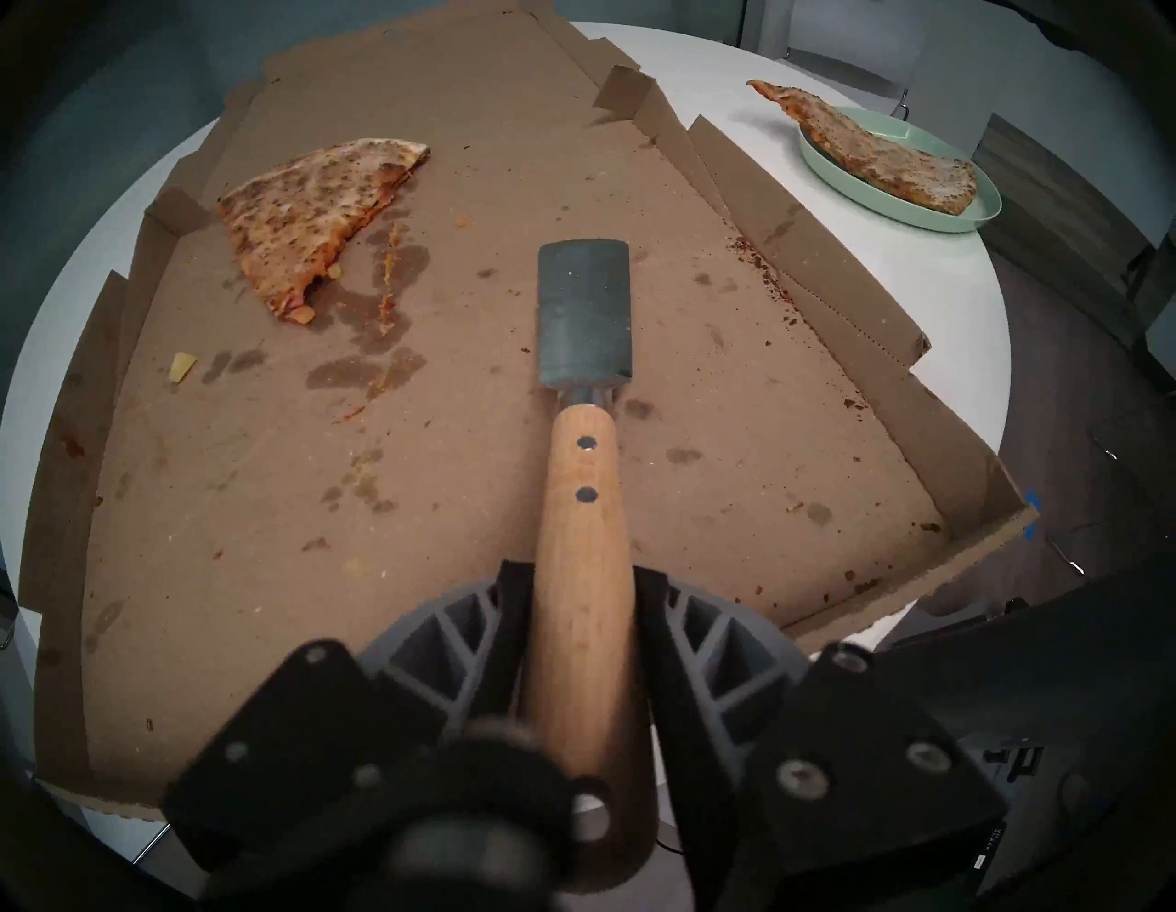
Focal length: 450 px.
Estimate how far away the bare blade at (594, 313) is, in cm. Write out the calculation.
Physical span ≈ 4.6 cm
Edges: (539, 315), (630, 313)
Span in pixels = √((630 − 539)² + (315 − 313)²) = 91 px
Depth = focal length × physical span / span in pixels = 450 × 4.6 / 91 = 22.7 cm
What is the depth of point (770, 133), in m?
0.360
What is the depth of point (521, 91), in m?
0.402
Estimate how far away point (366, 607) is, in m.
0.169
